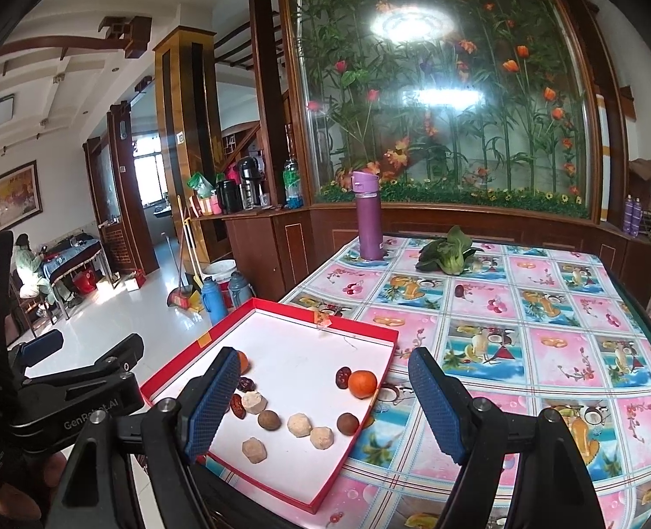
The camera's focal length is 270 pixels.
farthest of the spot at (171, 257) and the spot at (528, 150): the spot at (171, 257)
camera range to the spot at (362, 179): 2.0 feet
farther object (the spot at (153, 120) | the spot at (270, 480)): the spot at (153, 120)
distance from camera to the spot at (142, 175): 13.5 feet
3D distance between the spot at (240, 97) and the spot at (153, 120): 5.9 feet
distance camera to the spot at (240, 97): 14.1 feet
spatial distance the spot at (528, 150) to the spot at (270, 480): 5.5 feet
